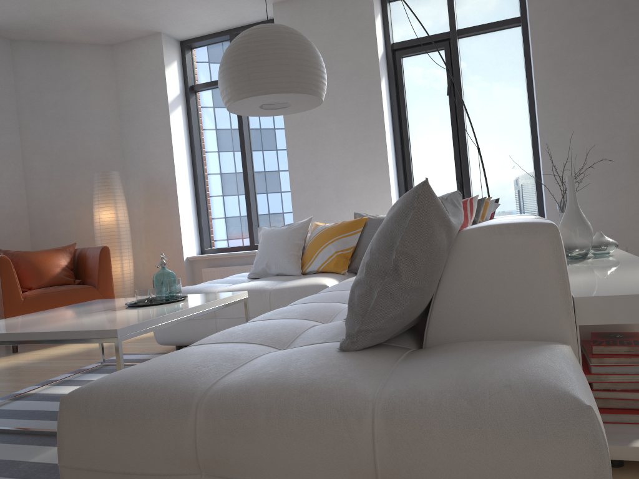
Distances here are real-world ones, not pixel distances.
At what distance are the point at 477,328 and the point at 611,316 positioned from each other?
37cm

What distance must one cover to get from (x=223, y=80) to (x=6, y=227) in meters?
3.70

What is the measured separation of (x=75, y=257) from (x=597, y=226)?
475 cm

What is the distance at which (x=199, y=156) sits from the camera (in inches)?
246

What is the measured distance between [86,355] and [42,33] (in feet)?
11.5

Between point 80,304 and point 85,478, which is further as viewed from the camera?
point 80,304

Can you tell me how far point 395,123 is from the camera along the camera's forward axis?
5.40 m

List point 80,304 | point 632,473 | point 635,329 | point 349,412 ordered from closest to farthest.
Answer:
1. point 349,412
2. point 632,473
3. point 635,329
4. point 80,304

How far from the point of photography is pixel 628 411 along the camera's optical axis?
170cm

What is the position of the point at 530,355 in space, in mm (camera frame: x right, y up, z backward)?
(459, -254, -1207)

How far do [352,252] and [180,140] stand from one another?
290 cm

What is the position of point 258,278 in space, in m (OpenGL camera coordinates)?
(-0.48, -0.31, -4.35)

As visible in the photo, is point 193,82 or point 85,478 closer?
point 85,478

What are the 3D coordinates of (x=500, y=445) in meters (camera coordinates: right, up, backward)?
(0.33, -0.37, -1.00)

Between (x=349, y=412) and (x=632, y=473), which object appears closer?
(x=349, y=412)

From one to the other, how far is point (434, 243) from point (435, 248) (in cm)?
2

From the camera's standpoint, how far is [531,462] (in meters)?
0.98

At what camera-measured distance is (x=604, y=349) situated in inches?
69.3

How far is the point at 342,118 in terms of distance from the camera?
17.1 feet

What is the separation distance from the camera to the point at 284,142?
5944 millimetres

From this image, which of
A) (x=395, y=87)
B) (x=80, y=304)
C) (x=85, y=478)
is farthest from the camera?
(x=395, y=87)

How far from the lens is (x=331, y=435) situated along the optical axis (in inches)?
44.3

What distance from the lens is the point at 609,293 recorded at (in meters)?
1.56
